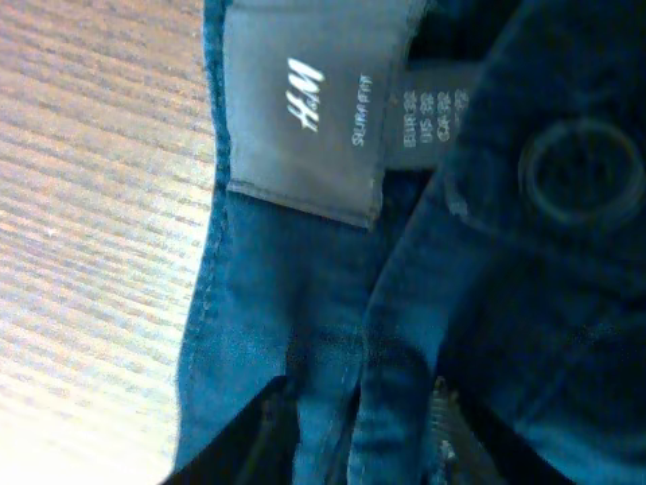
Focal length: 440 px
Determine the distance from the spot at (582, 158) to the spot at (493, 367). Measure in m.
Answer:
Best guess: 0.046 meters.
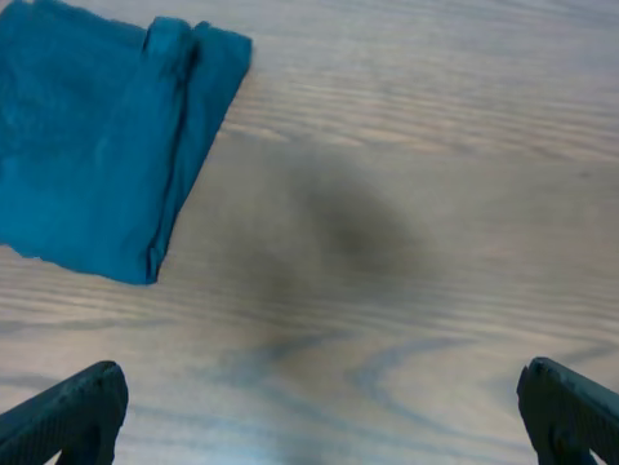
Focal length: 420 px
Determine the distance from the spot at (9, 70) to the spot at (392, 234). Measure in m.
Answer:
Best guess: 0.381 meters.
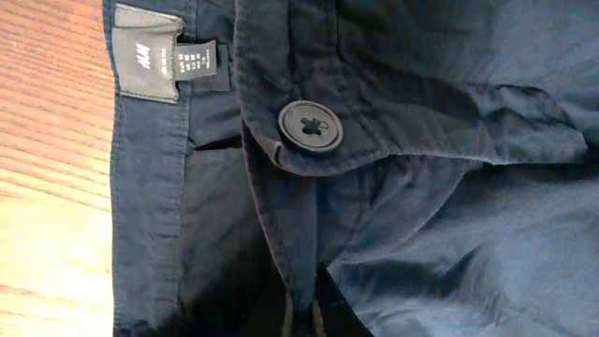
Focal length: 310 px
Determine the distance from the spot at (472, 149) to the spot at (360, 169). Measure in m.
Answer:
Best guess: 0.065 meters.
